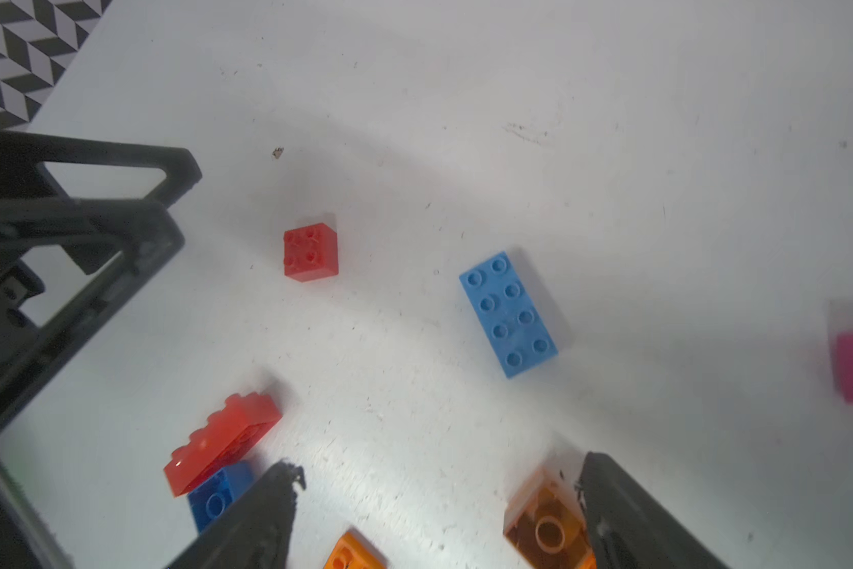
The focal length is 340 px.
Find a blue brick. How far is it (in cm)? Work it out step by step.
Location: (522, 345)
Edges: (483, 327), (532, 302)
Apparent size = √((532 - 483)² + (327 - 302)²) = 55 px
True size ≈ 3.1 cm
Depth = focal length × true size / apparent size = 340 × 3.1 / 55 = 19.2 cm
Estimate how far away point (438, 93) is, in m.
0.257
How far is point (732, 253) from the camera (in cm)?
18.9
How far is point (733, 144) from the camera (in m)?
0.201
